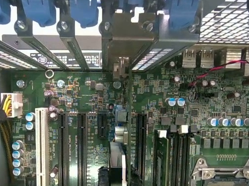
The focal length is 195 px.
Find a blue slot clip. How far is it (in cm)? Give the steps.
Pixel: (82, 8)
Opposite edges: (69, 11), (98, 11)
Size in the image = 98 − 69 = 29 px
Actual size ≈ 1.2 cm
Depth = focal length × actual size ÷ size in the image = 195 × 1.2 ÷ 29 = 8.1 cm
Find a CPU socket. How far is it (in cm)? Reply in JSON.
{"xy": [225, 184], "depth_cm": 21.1}
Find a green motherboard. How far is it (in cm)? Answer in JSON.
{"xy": [82, 92], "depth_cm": 20.2}
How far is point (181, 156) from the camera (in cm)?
20.7
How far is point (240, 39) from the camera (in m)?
0.154
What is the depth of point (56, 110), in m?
0.198
